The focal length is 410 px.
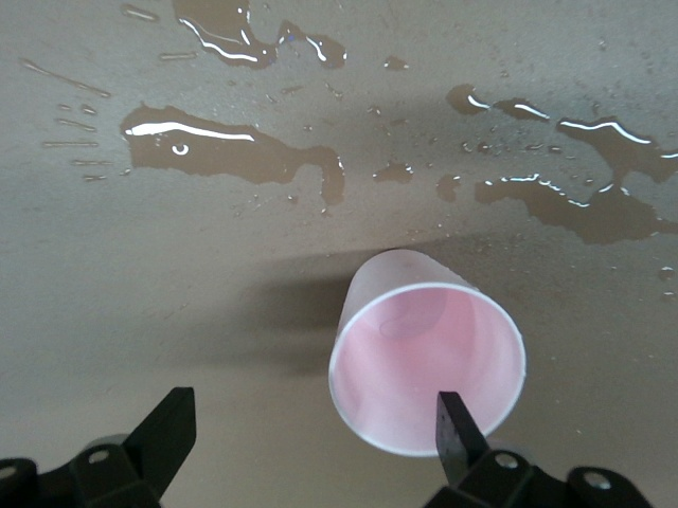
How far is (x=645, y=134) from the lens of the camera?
0.706 ft

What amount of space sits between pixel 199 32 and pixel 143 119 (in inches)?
2.02

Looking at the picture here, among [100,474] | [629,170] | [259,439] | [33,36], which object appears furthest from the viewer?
[259,439]

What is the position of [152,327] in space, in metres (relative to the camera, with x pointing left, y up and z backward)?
(0.113, -0.041, -0.244)

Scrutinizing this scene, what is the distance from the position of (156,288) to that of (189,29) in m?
0.138

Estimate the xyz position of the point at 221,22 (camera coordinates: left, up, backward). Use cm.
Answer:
(5.8, 11.3, -19.5)

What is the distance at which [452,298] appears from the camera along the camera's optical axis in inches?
9.07

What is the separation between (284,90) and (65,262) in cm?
15.7

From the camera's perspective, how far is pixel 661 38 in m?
0.202

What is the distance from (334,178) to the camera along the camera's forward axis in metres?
0.219

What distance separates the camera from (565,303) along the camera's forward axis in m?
0.244

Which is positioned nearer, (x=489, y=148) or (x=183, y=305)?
(x=489, y=148)

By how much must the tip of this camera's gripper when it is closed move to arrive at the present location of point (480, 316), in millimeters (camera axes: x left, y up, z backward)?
(-75, 35, -28)

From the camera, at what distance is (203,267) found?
23.3cm

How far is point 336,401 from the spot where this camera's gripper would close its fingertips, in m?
0.009

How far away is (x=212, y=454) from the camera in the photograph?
27.3 cm

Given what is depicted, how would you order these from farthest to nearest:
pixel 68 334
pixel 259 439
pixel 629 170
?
pixel 259 439, pixel 68 334, pixel 629 170

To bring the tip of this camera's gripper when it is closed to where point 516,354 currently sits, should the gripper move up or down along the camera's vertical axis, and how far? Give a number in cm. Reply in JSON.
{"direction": "up", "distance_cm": 2.4}

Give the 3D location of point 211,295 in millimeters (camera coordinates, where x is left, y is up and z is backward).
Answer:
(76, -22, -238)

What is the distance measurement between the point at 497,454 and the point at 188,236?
18.6cm

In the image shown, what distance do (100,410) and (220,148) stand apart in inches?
7.31

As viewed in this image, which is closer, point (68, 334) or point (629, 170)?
point (629, 170)

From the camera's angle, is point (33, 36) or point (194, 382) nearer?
point (33, 36)

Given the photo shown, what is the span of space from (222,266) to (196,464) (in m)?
0.144

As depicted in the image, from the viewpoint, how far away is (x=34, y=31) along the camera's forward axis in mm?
195

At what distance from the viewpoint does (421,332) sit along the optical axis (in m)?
0.243

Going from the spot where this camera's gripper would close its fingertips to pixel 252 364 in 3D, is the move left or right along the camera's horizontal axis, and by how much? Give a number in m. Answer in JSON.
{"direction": "left", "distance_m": 0.045}
